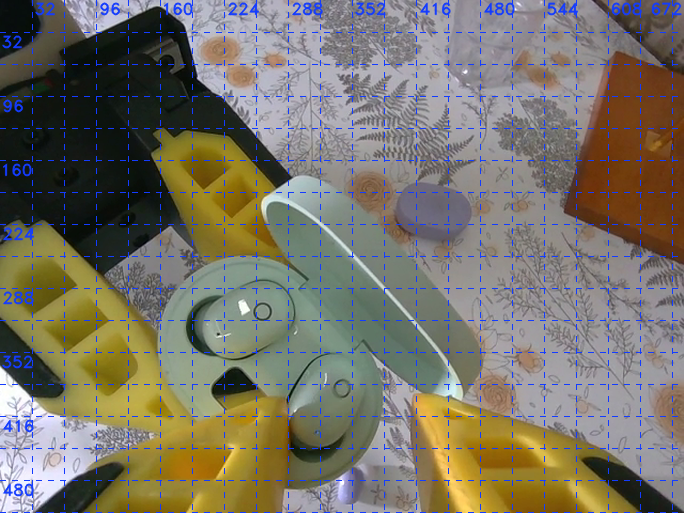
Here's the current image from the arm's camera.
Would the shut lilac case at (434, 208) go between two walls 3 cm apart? no
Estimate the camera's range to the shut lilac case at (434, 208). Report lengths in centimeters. about 33.0 cm
